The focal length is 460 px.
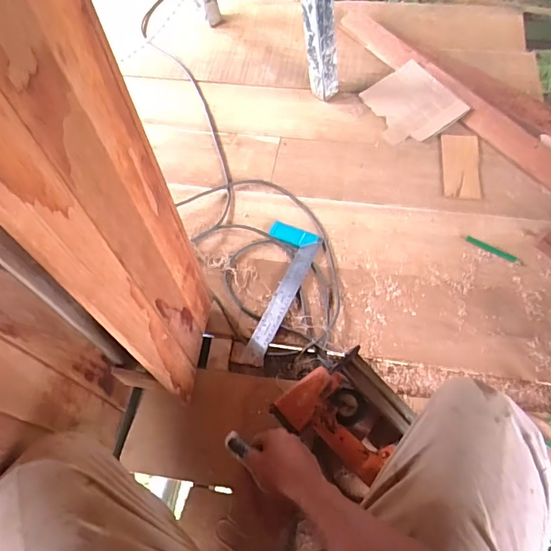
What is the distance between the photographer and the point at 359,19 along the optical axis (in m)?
1.20

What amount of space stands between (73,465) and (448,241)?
2.502ft

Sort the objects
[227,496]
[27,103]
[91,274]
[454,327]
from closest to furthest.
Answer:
1. [27,103]
2. [91,274]
3. [227,496]
4. [454,327]

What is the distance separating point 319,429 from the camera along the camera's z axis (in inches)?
28.31

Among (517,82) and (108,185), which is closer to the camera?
(108,185)

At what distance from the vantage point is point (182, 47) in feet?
3.95

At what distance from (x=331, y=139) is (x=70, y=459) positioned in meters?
0.85

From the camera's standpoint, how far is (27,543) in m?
0.43

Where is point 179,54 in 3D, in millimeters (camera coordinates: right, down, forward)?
(-252, -579, 1200)

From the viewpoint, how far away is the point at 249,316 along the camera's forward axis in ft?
2.90

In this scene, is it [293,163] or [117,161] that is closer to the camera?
[117,161]

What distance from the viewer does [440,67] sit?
105.7 centimetres

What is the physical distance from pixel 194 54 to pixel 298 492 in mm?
1107

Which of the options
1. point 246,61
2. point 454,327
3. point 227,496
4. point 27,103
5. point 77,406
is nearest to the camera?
point 27,103

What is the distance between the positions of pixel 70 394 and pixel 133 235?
265mm

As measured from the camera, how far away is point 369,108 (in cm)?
108.9

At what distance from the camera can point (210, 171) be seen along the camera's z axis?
104.9 cm

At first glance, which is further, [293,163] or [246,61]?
[246,61]

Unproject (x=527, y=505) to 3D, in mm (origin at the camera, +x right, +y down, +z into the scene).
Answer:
(250, 229, 454)

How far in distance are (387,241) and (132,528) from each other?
686 mm

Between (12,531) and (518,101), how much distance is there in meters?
1.16

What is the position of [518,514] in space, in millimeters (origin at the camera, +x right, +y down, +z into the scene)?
(237, 233, 445)

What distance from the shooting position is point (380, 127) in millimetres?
1061
